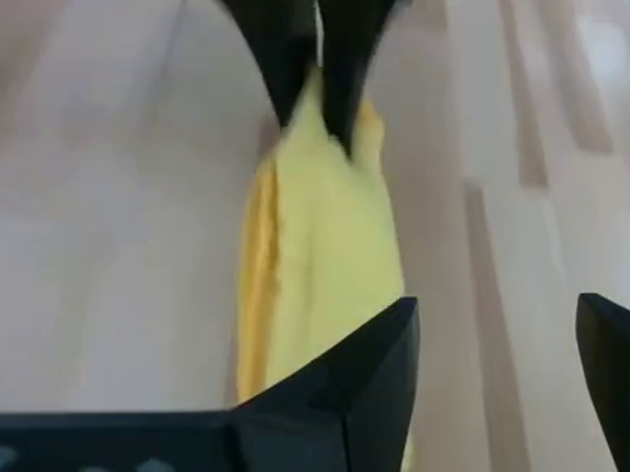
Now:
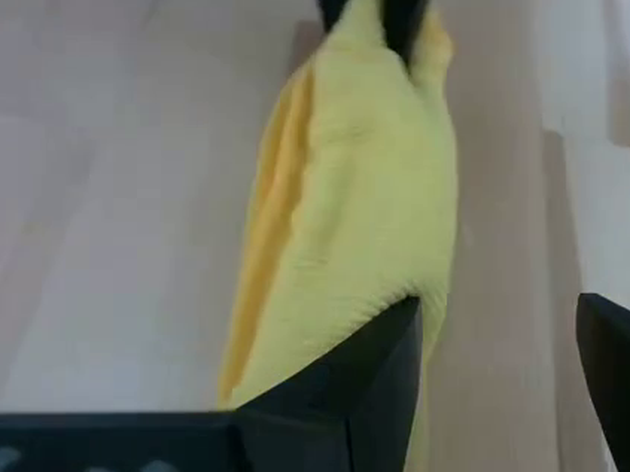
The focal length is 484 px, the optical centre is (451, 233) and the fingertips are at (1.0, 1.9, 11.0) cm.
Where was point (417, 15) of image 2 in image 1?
[352, 105]
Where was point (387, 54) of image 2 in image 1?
[330, 147]
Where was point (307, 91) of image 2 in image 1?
[273, 177]
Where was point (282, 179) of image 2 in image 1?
[264, 245]
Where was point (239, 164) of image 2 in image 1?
[221, 233]
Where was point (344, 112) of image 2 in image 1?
[300, 188]
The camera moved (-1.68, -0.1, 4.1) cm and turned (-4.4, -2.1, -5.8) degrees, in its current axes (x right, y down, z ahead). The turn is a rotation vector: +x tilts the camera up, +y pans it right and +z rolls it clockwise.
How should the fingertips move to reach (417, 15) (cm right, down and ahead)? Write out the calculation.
Match in image 1: (352, 105)
Lens distortion: small
Without the rotation = (352, 105) rotated by (4.4, 2.1, 5.8) degrees = (384, 57)
Disparity in y = 57 − 15 = 42 px
Pixels from centre = 57 − 233 = -176 px
Depth = (focal length × move down − pixels from centre × move ahead) / disparity = (484 × (-0.1) − (-176) × 4.1) / 42 = (-48.4 − (-721.6)) / 42 = 673.2 / 42 = 16.0 cm
Right of the camera = (x − centre x) × depth / focal length = (417 − 451) × 16.0 / 484 = -1.1 cm
Down from the camera = (y − centre y) × depth / focal length = (15 − 233) × 16.0 / 484 = -7.2 cm
From the fingertips = (right, down, depth) − fingertips = (-1.1, -7.2, 16.0) − (1.0, 1.9, 11.0) = (-2.1, -9.1, 5.0) cm
Between the fingers? no
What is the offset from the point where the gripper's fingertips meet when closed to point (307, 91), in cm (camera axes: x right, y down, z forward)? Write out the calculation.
Match in image 1: (273, 177)
Lens distortion: small, but there's too little parallax to triangulate reliably
Estimated depth ≈ 13.8 cm
Right of the camera = (x − centre x) × depth / focal length = (307 − 451) × 13.8 / 484 = -4.1 cm
Down from the camera = (y − centre y) × depth / focal length = (91 − 233) × 13.8 / 484 = -4.0 cm
From the fingertips = (right, down, depth) − fingertips = (-4.1, -4.0, 13.8) − (1.0, 1.9, 11.0) = (-5.1, -5.9, 2.8) cm
Between the fingers? no
